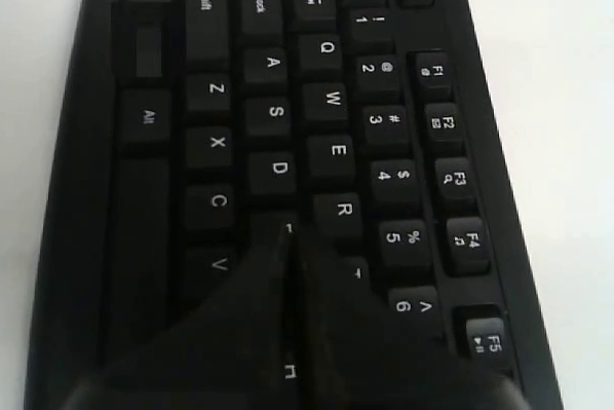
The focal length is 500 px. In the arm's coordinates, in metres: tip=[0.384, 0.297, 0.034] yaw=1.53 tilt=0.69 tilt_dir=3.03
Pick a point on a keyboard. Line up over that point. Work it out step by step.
Keyboard: at (163, 174)
Spot straight below the gripper: (283, 289)
Error right in the picture ≈ -0.036 m
Error up in the picture ≈ 0.033 m
Picture right, in the arm's axes = (cos(yaw), sin(yaw)) = (cos(1.53), sin(1.53)) = (0.041, 0.999)
Picture up, in the arm's axes = (-sin(yaw), cos(yaw)) = (-0.999, 0.041)
Move = error right · picture right + error up · picture up = -0.036 · (0.041, 0.999) + 0.033 · (-0.999, 0.041) = (-0.034, -0.035) m
Goal = tip + move = (0.384, 0.297) + (-0.034, -0.035) = (0.350, 0.262) m
Length of the move = √((-0.034)² + (-0.035)²) = 0.049 m
Lined up already (within 0.02 m)? 0.049 ≥ 0.02, so no
